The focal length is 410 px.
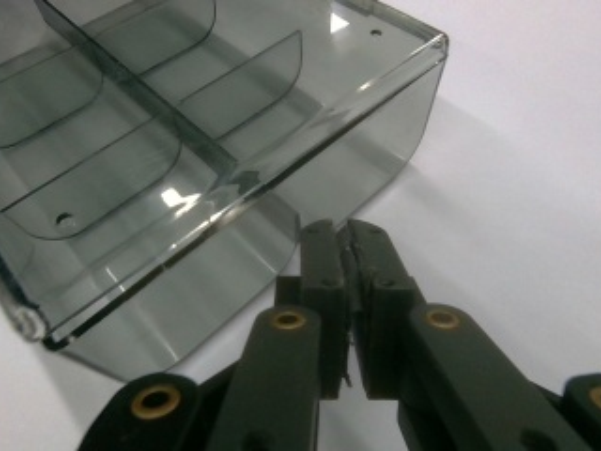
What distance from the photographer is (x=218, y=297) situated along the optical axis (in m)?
0.109

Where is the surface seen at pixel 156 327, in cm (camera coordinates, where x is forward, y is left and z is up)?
(9.5, 3.3, -2.4)

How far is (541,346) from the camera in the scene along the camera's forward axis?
4.62 inches

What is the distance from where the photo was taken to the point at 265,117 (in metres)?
0.168

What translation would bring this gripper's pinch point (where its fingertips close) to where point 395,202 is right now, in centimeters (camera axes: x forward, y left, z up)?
(3.4, -2.5, 1.5)

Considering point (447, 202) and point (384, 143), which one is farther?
point (447, 202)

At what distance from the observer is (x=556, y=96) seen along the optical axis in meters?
0.172

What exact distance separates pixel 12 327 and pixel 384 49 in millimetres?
148

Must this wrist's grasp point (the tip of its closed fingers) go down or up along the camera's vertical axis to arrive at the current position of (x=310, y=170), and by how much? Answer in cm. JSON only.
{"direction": "up", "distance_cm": 2.0}

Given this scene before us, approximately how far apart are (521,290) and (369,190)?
0.188ft

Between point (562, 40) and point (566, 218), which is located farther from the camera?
point (562, 40)

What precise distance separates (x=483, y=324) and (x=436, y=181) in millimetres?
54

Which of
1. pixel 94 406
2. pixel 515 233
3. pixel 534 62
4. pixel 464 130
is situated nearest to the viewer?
pixel 94 406

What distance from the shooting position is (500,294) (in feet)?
0.414

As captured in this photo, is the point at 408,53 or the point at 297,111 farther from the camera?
the point at 297,111

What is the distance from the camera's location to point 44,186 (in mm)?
154

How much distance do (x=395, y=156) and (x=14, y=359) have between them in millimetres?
135

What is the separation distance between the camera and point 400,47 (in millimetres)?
126

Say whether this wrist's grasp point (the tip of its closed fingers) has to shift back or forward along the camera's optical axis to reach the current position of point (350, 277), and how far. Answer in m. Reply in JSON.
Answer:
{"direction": "back", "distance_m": 0.029}

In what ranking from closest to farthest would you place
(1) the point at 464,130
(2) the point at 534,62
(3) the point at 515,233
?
(3) the point at 515,233 < (1) the point at 464,130 < (2) the point at 534,62

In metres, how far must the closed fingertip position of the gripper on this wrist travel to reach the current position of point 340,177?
0.020

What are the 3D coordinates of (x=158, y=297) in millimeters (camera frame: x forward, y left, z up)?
(86, 30, -15)

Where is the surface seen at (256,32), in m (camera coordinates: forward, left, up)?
(0.196, 0.021, 0.093)

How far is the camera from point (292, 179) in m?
0.096

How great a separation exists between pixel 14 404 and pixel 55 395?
1.2 cm

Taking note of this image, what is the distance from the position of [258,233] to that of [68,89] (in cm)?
13.6

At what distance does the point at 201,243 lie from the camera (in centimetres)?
8.5
